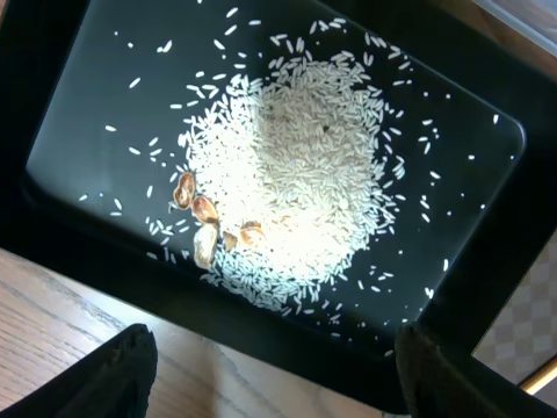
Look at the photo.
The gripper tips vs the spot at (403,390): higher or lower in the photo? higher
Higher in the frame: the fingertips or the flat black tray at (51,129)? the flat black tray at (51,129)
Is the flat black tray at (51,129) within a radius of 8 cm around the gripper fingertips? no
